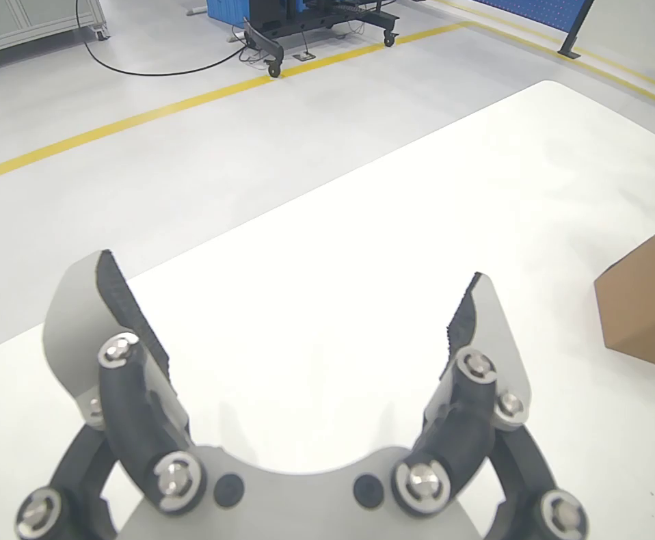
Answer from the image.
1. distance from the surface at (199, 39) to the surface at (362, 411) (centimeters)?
Best guess: 276.8 cm.
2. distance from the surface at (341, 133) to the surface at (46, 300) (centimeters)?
Best guess: 135.3 cm.
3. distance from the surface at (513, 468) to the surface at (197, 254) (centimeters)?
Best guess: 30.8 cm.
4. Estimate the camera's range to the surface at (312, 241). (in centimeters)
Estimated at 35.0 cm.
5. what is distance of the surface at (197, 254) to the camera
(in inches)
Looks like 12.7 in.
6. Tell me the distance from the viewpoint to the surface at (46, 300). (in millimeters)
It's about 909 mm away.
